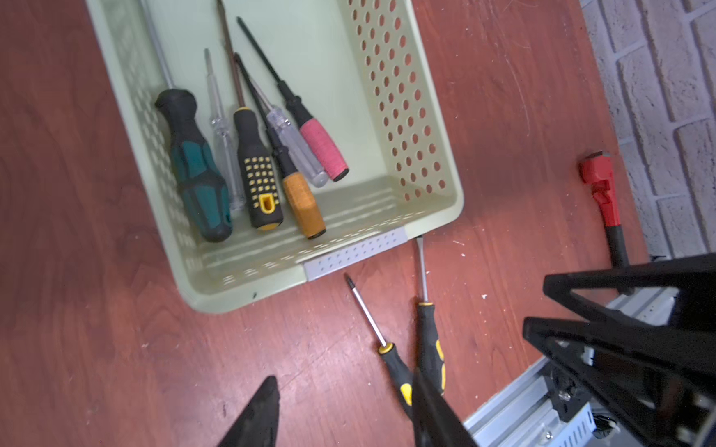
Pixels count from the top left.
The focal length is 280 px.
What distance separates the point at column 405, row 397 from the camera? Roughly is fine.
roughly 26 cm
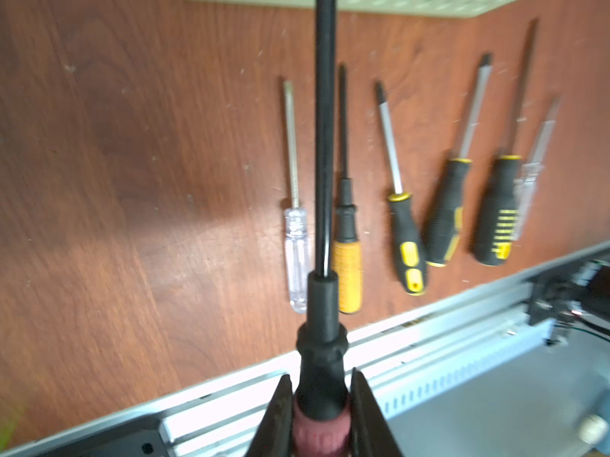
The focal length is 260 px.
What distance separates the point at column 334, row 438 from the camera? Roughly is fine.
roughly 6 cm
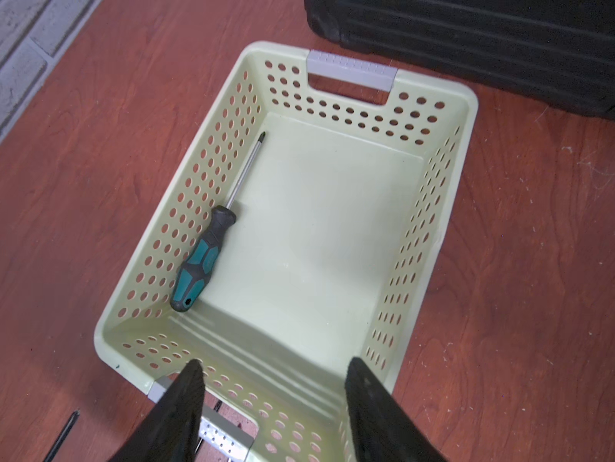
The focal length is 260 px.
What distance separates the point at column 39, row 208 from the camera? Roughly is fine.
roughly 32 cm
